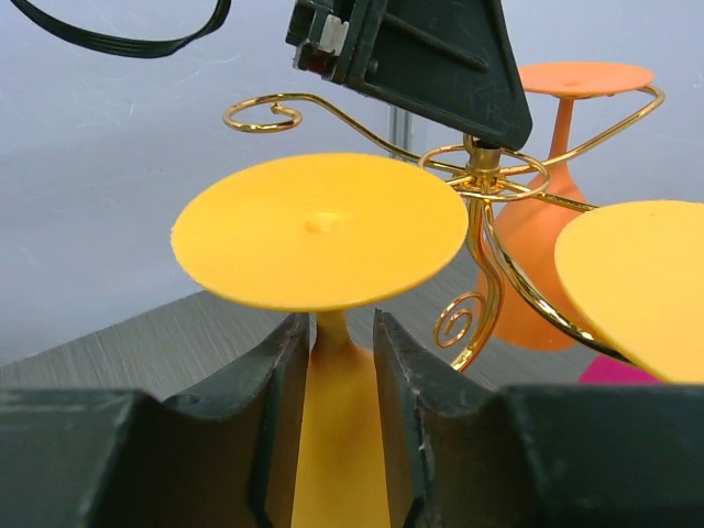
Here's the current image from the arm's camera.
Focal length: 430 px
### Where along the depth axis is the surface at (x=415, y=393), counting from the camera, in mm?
77 mm

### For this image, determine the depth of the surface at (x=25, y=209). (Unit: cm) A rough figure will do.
52 cm

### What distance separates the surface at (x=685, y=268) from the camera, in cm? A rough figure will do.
9 cm

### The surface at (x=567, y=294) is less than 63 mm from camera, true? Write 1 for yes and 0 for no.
0

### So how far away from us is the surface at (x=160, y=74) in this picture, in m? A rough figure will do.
0.54 m

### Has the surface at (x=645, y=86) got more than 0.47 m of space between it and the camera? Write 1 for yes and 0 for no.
0

